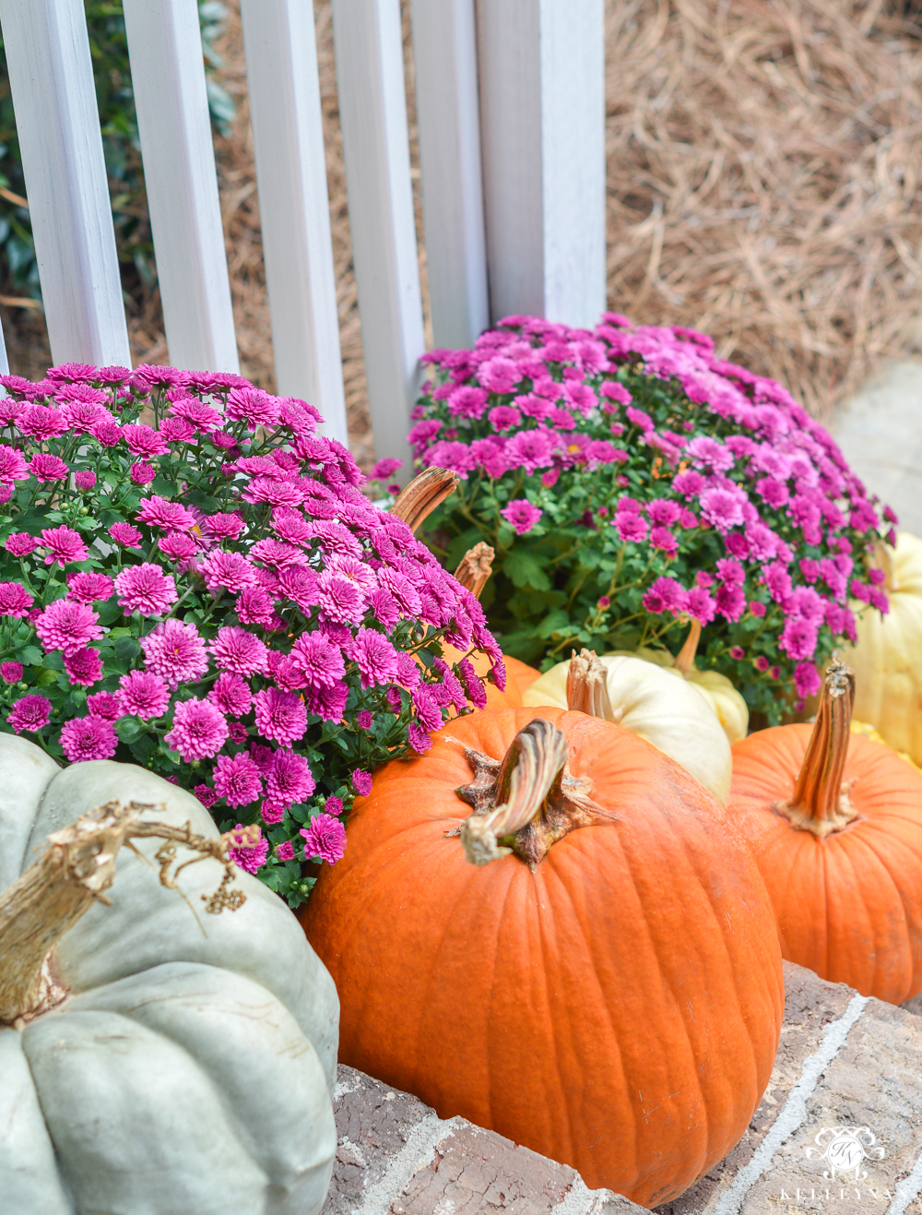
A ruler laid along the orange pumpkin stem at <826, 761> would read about 12.7 cm.
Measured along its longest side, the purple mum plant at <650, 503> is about 41.5 cm.
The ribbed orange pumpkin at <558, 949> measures 29.5 cm across.
